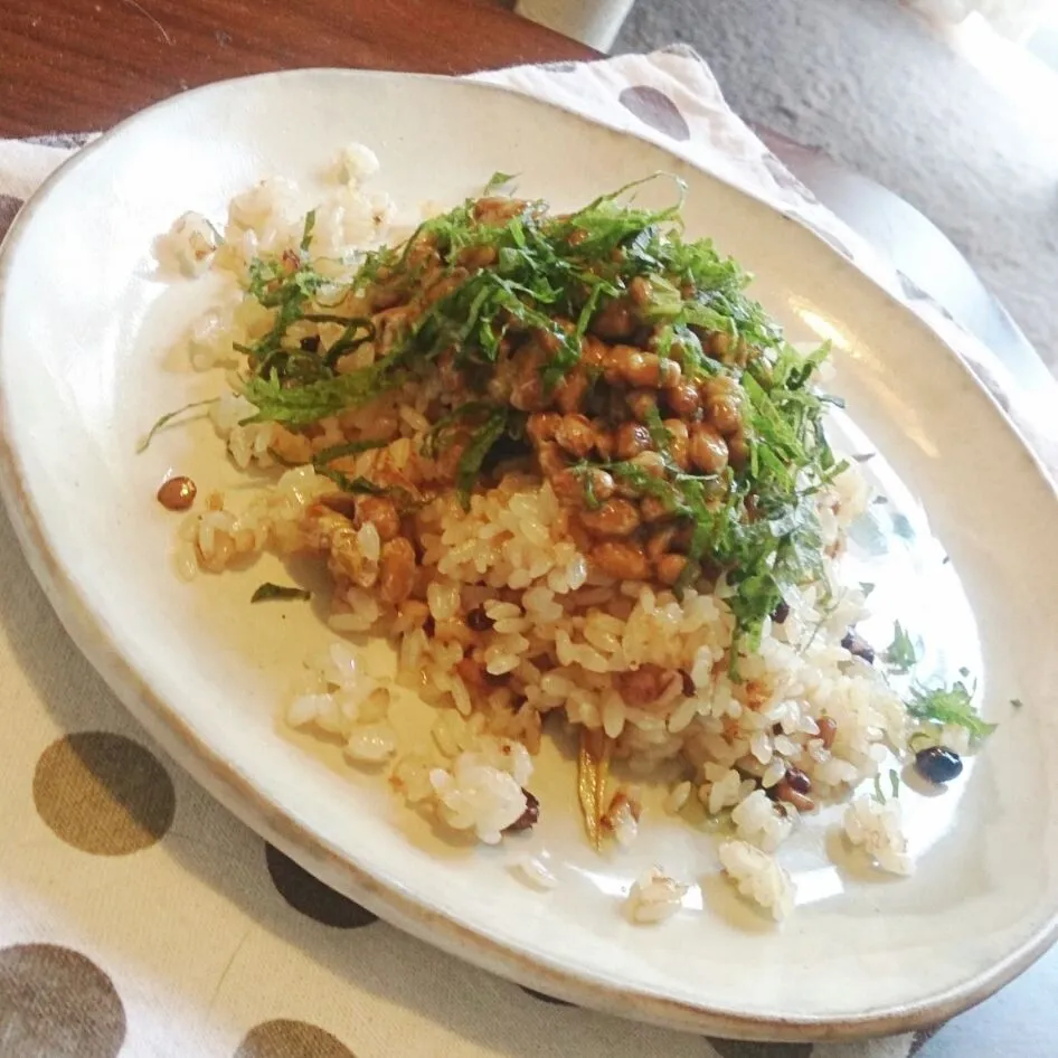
(1) Tell me how far it is between the point at (806, 899) and the point at (912, 674). Give it in millimeters.
Solution: 71mm
(2) Can you tell how far the rice mound is from the camera, in millimeters?
Solution: 332mm
(3) I need to know if the point at (806, 899) is closer than 650mm to the camera.
Solution: yep
